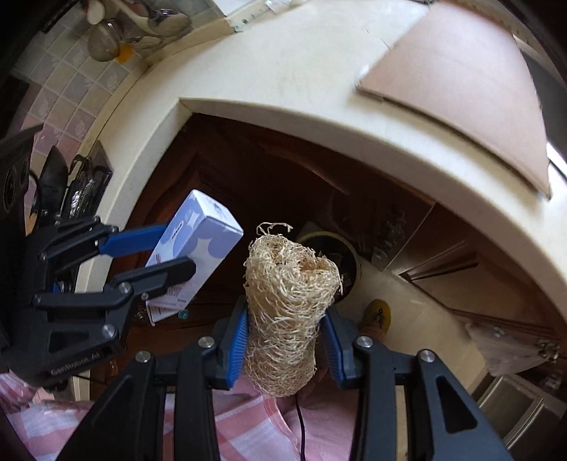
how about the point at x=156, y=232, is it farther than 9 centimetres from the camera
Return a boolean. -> true
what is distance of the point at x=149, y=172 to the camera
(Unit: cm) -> about 27 centimetres
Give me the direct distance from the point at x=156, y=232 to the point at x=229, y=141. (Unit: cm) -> about 30 centimetres
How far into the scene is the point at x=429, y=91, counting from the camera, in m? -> about 0.10 metres
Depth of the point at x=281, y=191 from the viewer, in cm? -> about 62 centimetres
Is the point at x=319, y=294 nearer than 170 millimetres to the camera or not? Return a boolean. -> true
